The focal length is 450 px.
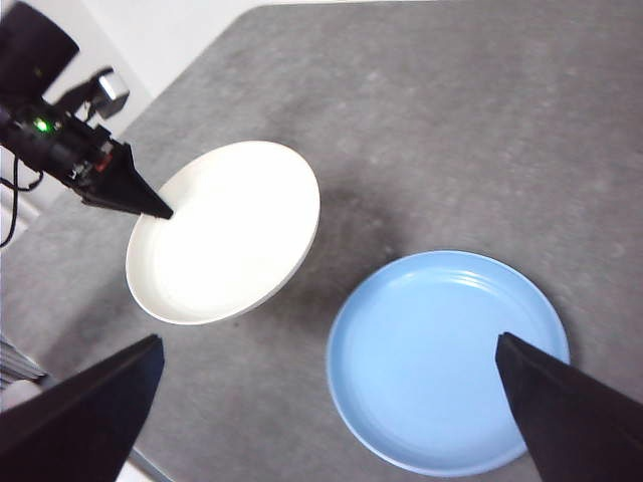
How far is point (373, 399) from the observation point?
0.40 meters

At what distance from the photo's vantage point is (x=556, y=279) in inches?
16.26

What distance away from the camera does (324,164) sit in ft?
1.97

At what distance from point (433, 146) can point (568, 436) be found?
1.624 feet

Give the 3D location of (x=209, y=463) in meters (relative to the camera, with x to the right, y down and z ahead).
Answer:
(-0.111, 0.207, 0.421)

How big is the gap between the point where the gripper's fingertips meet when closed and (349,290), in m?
0.36

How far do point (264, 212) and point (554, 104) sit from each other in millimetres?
361

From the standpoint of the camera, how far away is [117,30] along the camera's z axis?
1.27 m

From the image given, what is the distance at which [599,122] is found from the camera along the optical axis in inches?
19.50

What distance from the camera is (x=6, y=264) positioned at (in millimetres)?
704

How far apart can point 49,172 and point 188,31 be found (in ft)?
2.82

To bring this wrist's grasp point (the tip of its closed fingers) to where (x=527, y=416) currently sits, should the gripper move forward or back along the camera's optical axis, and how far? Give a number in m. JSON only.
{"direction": "back", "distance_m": 0.017}

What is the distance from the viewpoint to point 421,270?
44.9 centimetres

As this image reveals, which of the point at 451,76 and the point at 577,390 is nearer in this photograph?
the point at 577,390

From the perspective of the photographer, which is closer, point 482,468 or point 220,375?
point 482,468

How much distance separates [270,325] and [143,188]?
19.0 cm

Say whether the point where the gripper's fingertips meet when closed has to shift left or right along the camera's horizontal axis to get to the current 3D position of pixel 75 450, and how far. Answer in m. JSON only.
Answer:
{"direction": "left", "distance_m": 0.050}

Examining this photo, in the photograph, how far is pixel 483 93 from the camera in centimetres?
57.9

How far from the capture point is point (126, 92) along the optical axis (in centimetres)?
42.7

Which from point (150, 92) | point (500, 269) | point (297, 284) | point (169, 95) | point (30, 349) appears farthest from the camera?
point (150, 92)

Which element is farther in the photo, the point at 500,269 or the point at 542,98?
the point at 542,98

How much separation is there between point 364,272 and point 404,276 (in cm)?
4.9

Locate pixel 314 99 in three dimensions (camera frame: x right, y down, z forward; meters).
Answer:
(-0.022, -0.213, 0.689)

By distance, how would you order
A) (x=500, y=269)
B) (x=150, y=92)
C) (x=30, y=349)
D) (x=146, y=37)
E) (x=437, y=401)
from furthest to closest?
1. (x=150, y=92)
2. (x=146, y=37)
3. (x=30, y=349)
4. (x=500, y=269)
5. (x=437, y=401)

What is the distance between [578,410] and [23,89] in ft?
1.45

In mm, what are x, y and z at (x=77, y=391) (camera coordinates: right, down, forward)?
(-50, 30, 90)

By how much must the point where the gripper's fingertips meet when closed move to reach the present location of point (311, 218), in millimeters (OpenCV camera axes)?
(-16, -48, 263)
